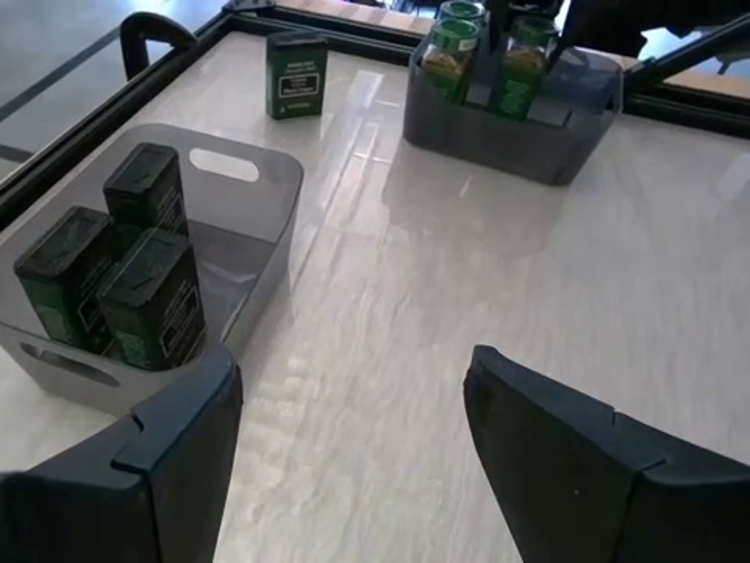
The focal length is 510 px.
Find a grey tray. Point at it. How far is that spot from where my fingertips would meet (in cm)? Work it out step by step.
Where the fingertips would meet: at (351, 375), depth ≈ 11.0 cm
Grey tray: at (242, 211), depth ≈ 40.2 cm
Forward = object depth - fingertip depth = 40.2 - 11.0 = 29.2 cm
Right of the fingertips ≈ -5.9 cm
Down from the fingertips ≈ -7.8 cm
Total distance = √(forward² + right² + down²) = √(29.2² + (-5.9)² + (-7.8)²) = 30.8 cm
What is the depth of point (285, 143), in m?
0.52
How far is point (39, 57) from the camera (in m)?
2.46
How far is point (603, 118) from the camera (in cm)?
44.7
